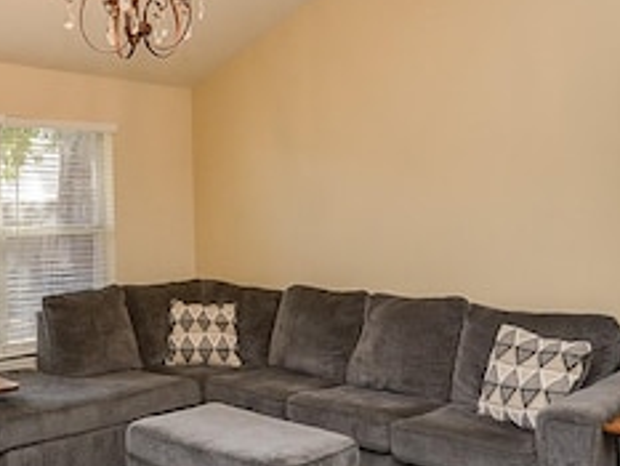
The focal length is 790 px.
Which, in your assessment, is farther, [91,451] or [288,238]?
[288,238]

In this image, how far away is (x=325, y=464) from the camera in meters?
3.28

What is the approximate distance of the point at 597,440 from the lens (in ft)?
11.0

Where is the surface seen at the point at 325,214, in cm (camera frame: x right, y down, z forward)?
(6, -12, 512)

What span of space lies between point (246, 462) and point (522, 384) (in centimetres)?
135

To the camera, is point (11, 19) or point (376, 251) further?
point (376, 251)

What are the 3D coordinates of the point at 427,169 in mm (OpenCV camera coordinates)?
(606, -361, 4713)

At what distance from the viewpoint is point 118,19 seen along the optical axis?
275 cm

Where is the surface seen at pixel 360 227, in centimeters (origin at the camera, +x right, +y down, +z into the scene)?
(26, -3, 498)

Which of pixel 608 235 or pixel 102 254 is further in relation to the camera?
pixel 102 254

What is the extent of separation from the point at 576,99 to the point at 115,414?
9.09 feet

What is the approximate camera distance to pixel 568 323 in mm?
4094

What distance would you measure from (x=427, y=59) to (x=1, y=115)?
2461 millimetres

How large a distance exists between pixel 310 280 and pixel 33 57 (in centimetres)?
224

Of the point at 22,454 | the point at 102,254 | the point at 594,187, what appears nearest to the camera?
the point at 22,454

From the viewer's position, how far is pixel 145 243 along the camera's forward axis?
213 inches

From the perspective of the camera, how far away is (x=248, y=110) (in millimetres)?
5458

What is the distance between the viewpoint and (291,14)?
5184 mm

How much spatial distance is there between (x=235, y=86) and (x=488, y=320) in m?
2.37

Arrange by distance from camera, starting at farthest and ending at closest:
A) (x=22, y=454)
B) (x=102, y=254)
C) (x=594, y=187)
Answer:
(x=102, y=254)
(x=594, y=187)
(x=22, y=454)

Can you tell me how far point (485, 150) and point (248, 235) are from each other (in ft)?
5.64

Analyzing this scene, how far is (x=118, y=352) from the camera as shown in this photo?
461 cm

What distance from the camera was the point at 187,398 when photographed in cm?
444
